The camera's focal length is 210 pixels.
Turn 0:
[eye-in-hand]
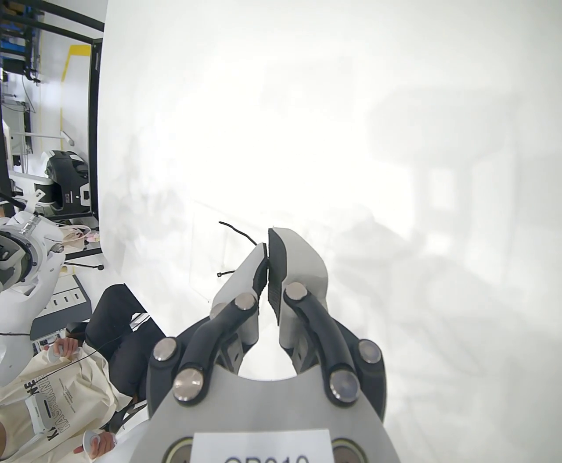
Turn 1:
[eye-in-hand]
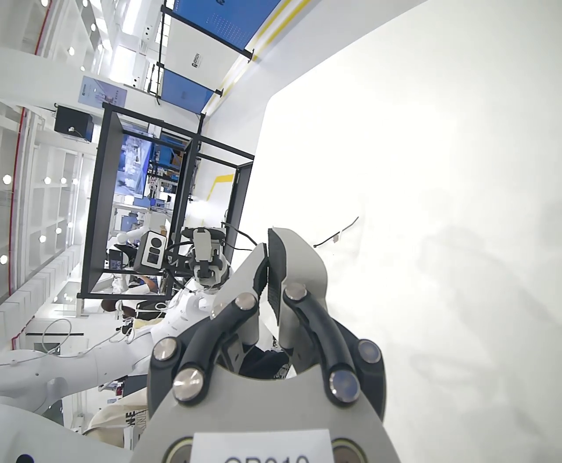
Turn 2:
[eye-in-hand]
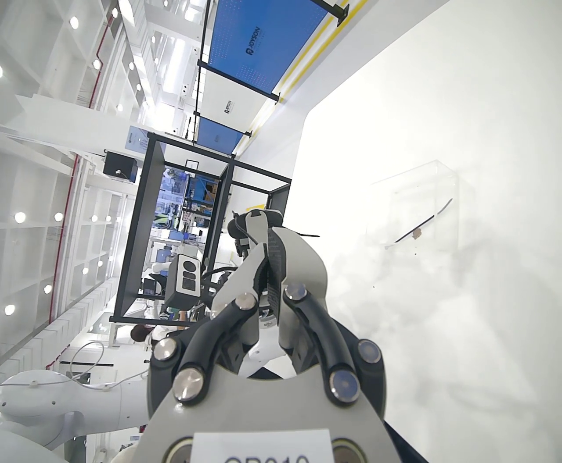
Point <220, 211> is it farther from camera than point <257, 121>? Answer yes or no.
No
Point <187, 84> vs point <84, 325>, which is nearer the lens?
Point <84, 325>, I think.
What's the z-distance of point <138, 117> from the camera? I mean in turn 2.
Somewhere near 438.9 cm.
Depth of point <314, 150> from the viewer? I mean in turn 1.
About 45.1 cm from the camera.
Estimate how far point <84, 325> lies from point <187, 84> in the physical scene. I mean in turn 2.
They're about 511.4 cm apart.
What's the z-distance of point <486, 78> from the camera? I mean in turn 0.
It's roughly 10.4 cm from the lens.
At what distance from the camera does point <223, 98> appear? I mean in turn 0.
Roughly 21.0 cm.
